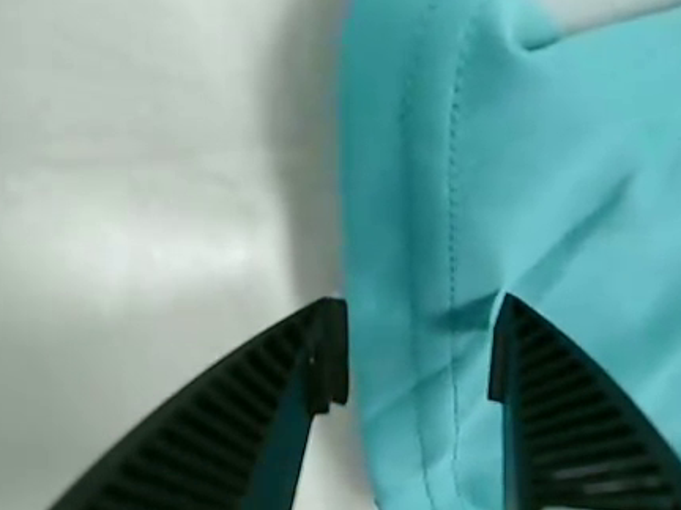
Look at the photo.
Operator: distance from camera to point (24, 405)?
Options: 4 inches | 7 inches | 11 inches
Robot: 7 inches
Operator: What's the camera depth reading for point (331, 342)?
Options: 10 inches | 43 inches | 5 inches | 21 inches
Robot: 5 inches
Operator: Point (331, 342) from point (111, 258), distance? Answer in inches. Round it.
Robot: 2 inches.
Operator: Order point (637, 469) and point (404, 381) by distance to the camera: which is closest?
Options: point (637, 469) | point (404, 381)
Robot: point (637, 469)
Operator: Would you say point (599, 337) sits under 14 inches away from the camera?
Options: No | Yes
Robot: Yes
